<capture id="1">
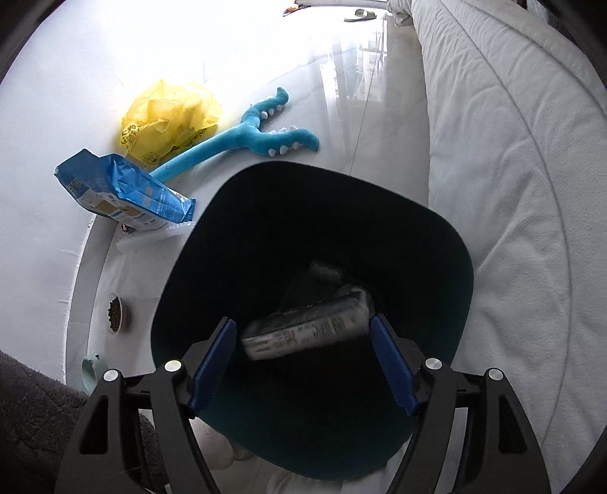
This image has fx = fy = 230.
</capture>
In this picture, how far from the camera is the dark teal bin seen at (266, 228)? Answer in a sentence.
The distance between the camera and the dark teal bin seen at (266, 228) comes out to 26.7 centimeters.

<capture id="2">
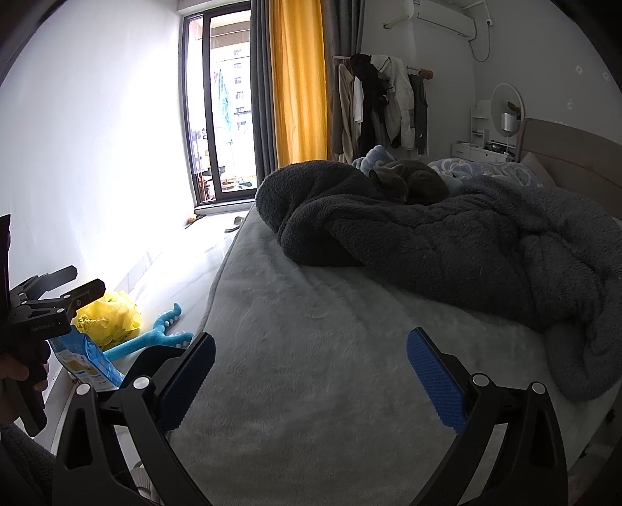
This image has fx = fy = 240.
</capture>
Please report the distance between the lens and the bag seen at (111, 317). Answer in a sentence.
The image puts the bag seen at (111, 317) at a depth of 73.4 centimeters.

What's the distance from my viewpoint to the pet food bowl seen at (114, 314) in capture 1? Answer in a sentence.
The z-distance from the camera to the pet food bowl seen at (114, 314) in capture 1 is 49.5 centimeters.

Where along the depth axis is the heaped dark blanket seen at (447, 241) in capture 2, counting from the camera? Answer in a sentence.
The heaped dark blanket seen at (447, 241) in capture 2 appears at a camera distance of 33.8 centimeters.

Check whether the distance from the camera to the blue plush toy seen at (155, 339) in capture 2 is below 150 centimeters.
yes

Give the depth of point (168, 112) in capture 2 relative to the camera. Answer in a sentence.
Looking through the camera, point (168, 112) in capture 2 is about 152.5 centimeters away.

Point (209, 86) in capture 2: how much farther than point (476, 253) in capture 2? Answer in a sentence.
Compared with point (476, 253) in capture 2, point (209, 86) in capture 2 is farther from the lens by 140.6 centimeters.

